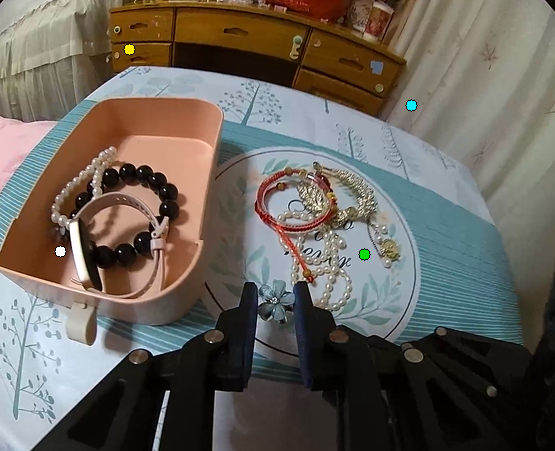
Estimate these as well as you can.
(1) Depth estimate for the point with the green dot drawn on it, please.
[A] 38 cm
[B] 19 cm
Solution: B
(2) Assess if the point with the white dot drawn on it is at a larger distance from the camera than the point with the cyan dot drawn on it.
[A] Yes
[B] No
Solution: B
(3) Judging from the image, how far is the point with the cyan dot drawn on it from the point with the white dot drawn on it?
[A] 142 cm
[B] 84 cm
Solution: B
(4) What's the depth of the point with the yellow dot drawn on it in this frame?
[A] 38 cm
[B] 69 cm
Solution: B
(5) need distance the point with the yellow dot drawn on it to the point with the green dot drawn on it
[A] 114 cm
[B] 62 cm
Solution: A
